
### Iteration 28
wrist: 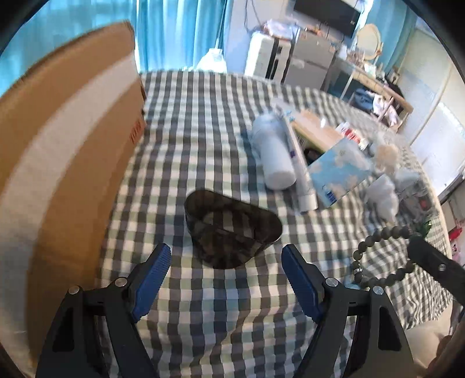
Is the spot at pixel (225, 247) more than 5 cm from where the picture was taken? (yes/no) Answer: Yes.
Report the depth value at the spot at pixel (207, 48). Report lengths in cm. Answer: 130.2
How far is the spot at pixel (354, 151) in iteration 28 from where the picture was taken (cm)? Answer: 15.1

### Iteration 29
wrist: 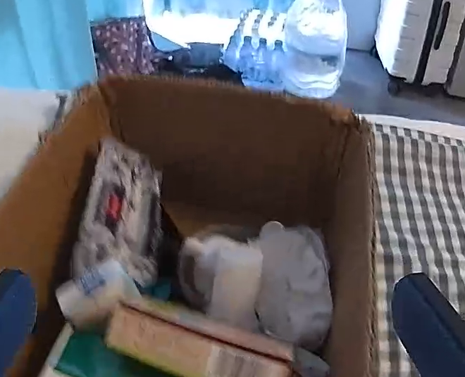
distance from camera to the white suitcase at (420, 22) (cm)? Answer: 148.3
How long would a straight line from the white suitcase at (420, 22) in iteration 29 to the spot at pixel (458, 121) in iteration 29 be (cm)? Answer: 44.1
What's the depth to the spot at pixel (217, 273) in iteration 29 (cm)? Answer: 30.3
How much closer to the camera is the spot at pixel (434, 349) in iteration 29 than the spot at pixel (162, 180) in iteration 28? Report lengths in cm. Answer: 9.2
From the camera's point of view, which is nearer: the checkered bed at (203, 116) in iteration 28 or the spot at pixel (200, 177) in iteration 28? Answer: spot at pixel (200, 177) in iteration 28
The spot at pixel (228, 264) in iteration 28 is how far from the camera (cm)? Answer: 13.6
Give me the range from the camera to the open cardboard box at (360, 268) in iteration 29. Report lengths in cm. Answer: 24.5
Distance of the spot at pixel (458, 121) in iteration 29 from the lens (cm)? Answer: 160.5
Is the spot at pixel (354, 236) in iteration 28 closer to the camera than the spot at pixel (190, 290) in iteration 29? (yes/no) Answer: Yes.
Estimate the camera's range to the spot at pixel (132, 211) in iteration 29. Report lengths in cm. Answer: 30.5
